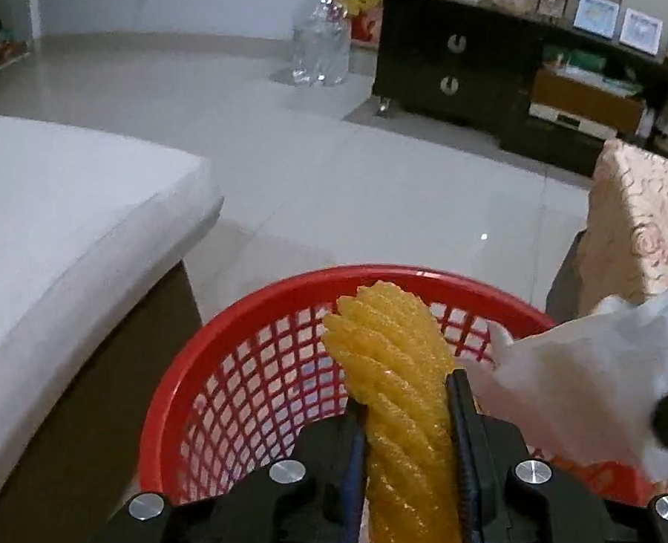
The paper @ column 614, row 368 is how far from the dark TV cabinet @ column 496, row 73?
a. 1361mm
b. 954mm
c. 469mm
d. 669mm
a
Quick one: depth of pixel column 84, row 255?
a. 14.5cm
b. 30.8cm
b
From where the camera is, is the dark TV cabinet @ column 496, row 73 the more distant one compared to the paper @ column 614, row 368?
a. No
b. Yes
b
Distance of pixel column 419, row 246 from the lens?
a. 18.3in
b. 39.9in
b
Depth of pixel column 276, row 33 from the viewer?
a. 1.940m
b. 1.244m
a
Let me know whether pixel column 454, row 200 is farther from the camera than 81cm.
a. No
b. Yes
b
